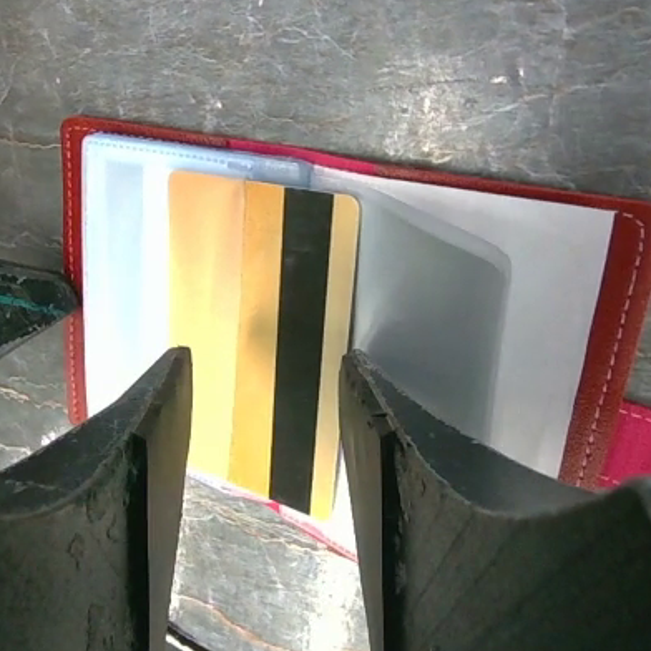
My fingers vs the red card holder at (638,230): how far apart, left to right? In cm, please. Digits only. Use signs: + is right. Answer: +7.5
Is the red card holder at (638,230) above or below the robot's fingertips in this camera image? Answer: above
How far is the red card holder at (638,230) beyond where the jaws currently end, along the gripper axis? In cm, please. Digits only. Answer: 0.9
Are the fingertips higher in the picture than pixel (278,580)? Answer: yes
